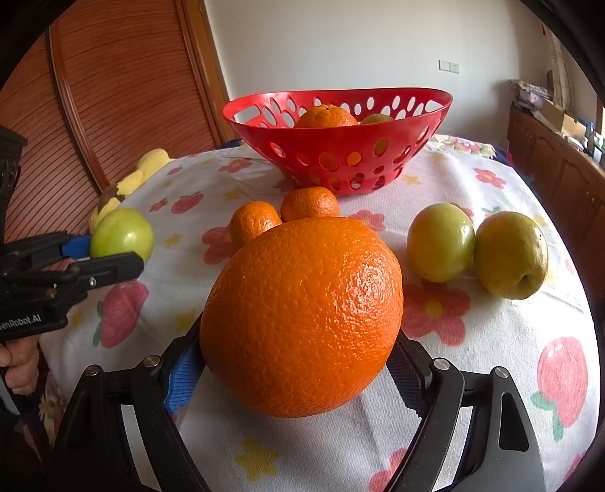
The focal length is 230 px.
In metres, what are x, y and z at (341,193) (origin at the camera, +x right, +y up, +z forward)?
(0.044, 0.055, 0.220)

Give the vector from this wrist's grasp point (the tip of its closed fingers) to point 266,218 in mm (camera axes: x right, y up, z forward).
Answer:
(-22, 58, 27)

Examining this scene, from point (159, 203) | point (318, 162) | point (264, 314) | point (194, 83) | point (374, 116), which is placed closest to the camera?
point (264, 314)

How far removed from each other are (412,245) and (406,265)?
1.01 inches

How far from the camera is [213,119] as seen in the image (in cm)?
104.2

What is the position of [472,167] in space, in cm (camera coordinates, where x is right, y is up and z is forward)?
(24.8, 11.8, 24.4)

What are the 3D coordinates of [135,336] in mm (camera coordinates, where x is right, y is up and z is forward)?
(-131, -69, 145)

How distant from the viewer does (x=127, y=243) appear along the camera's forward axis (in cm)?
11.8

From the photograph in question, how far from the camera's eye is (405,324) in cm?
12.5

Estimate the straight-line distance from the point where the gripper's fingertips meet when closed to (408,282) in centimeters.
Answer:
7.9

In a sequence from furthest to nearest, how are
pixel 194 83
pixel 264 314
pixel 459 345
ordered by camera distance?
pixel 194 83 > pixel 459 345 > pixel 264 314

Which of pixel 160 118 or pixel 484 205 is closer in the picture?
pixel 484 205

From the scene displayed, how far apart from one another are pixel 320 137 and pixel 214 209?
0.16m

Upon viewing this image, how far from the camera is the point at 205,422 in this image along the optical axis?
99 millimetres

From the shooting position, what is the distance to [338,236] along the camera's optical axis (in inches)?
2.98

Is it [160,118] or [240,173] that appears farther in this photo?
[160,118]

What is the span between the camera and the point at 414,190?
0.22 metres

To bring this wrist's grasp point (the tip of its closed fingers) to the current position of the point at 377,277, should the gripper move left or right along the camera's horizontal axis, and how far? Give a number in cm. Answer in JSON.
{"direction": "right", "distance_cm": 2.5}

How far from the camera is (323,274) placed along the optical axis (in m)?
0.07

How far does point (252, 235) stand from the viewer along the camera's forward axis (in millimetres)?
151

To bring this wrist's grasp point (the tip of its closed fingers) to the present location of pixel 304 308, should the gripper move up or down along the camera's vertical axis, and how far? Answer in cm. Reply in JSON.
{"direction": "up", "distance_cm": 2.0}

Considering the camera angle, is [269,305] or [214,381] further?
[214,381]

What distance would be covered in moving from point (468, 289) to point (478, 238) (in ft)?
0.12

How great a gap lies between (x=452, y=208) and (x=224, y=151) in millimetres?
400

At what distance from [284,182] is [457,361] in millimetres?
249

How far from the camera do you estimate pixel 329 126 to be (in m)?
0.18

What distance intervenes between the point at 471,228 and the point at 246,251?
13.6 cm
